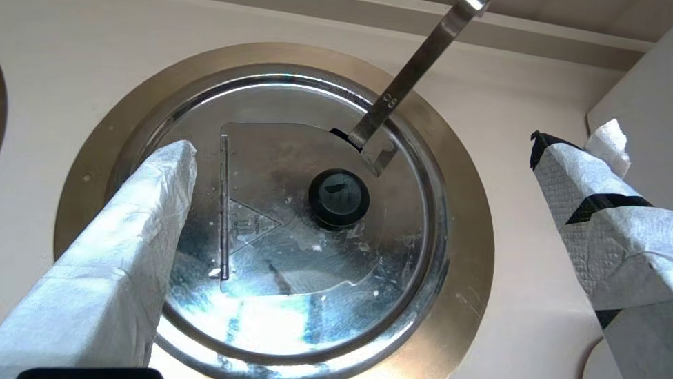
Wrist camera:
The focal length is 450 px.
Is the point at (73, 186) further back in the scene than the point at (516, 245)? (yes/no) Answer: no
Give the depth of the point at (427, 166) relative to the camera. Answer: 35.3 centimetres or so.
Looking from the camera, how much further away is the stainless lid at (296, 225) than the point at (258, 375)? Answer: Around 4.6 centimetres, I think.
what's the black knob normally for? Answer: It's for gripping the lid to lift it or put it back.
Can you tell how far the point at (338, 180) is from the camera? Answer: Roughly 32.0 centimetres.
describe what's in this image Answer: A shiny round metal lid with a black knob sits in a light-coloured counter with a utensil handle poking out of it, between two gripper fingers wrapped in white material.
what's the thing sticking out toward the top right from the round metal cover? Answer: a metal utensil handle
